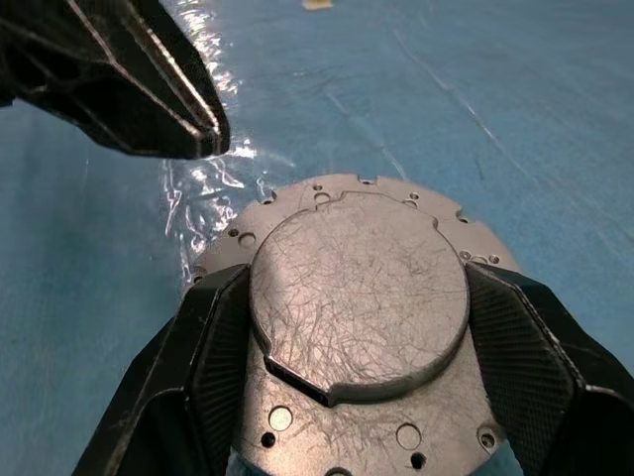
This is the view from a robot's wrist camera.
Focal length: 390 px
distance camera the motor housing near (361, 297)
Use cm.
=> That's 9.1 cm.
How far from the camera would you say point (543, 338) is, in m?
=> About 0.067 m.
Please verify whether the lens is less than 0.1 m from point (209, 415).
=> Yes
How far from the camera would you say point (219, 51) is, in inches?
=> Looks like 11.5 in.
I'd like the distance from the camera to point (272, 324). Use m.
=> It's roughly 0.087 m from the lens.
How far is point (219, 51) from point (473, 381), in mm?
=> Approximately 287 mm.
